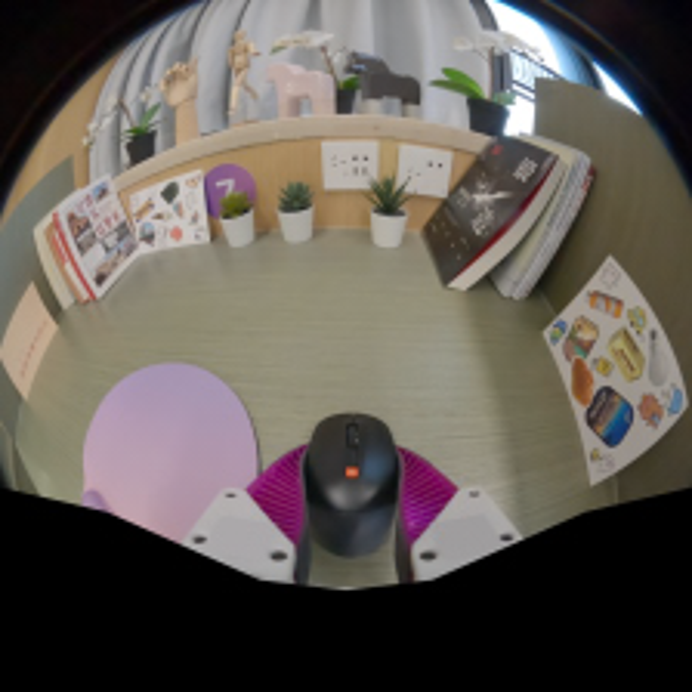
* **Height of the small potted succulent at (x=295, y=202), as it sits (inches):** 3.8
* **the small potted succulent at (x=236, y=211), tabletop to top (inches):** 3.5
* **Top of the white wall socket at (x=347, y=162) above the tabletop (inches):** 6.1
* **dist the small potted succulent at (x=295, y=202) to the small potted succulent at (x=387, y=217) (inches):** 5.8
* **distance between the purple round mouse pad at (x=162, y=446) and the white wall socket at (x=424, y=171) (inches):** 19.9
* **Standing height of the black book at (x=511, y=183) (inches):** 8.2
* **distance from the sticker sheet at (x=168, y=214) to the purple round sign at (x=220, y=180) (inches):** 5.5
